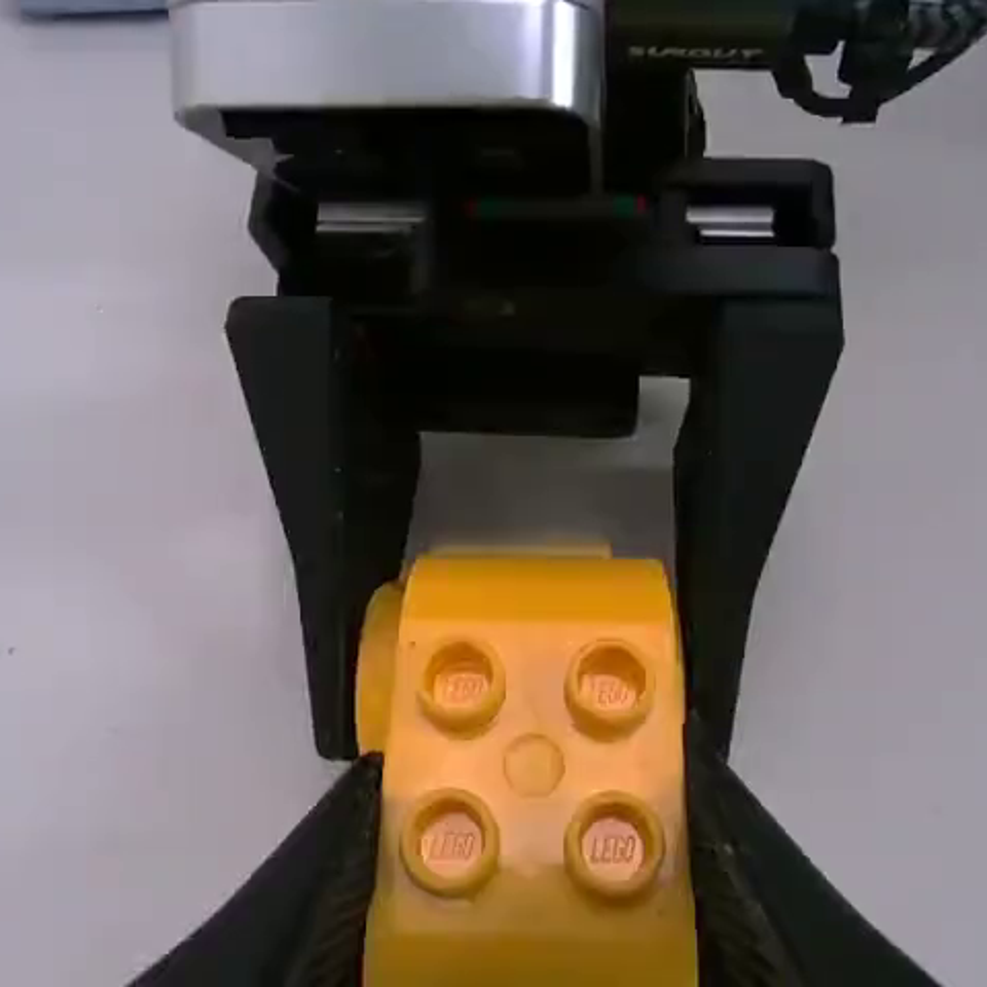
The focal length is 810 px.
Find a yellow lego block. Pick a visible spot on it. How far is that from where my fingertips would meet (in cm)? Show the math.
Where the fingertips would meet: pixel (535, 792), depth: about 9.5 cm
Yellow lego block: pixel (537, 903), depth: about 7.7 cm
Ahead = object depth - fingertip depth = 7.7 - 9.5 = -1.8 cm
Right of the fingertips: about 0.0 cm
Down from the fingertips: about 0.4 cm
Distance = sqrt(ahead^2 + right^2 + down^2) = sqrt((-1.8)^2 + 0.0^2 + 0.4^2) = 1.8 cm
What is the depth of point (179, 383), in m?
0.222
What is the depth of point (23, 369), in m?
0.226
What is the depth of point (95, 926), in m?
0.141
